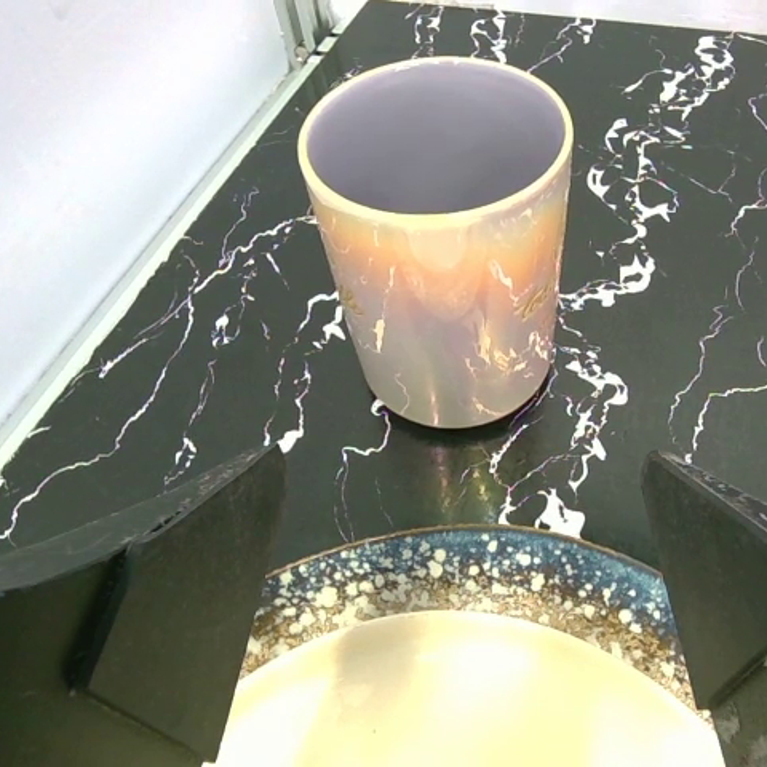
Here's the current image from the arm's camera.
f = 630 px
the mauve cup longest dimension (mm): 136
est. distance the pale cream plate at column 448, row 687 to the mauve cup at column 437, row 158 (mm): 188
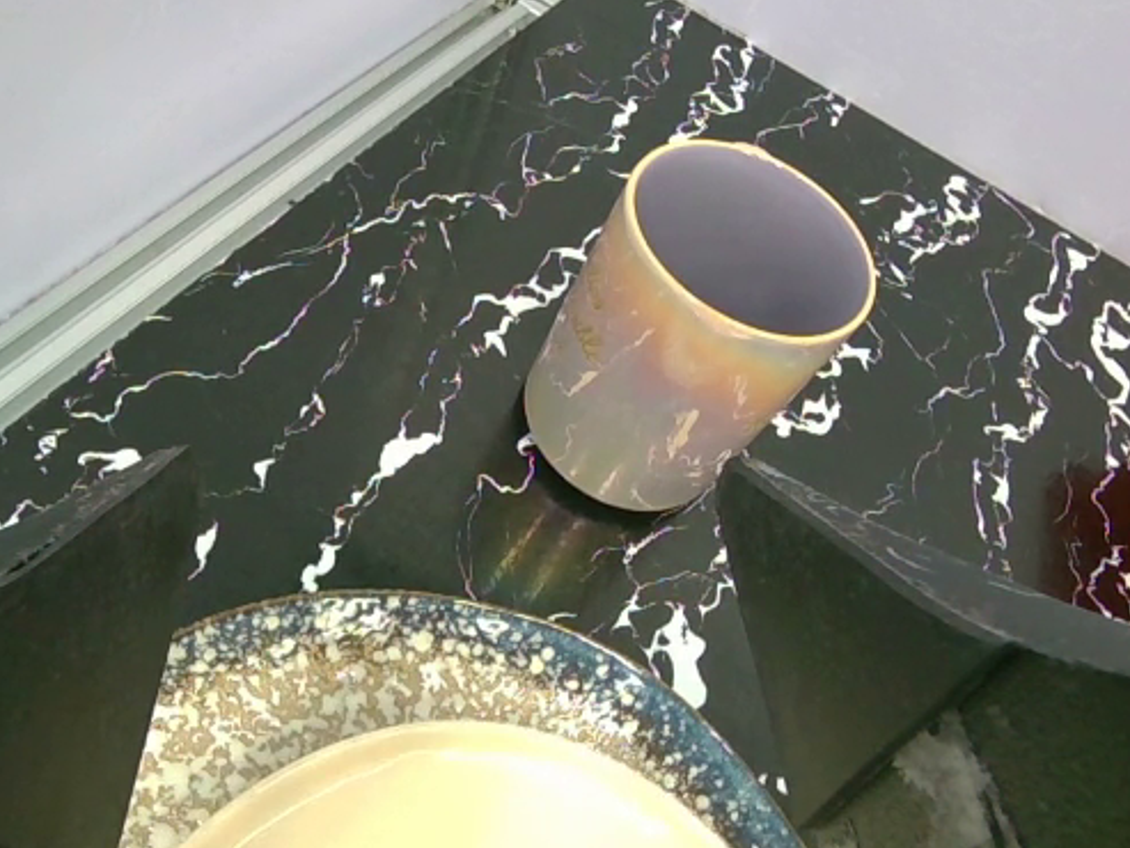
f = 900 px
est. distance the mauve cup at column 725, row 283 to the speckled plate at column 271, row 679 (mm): 210
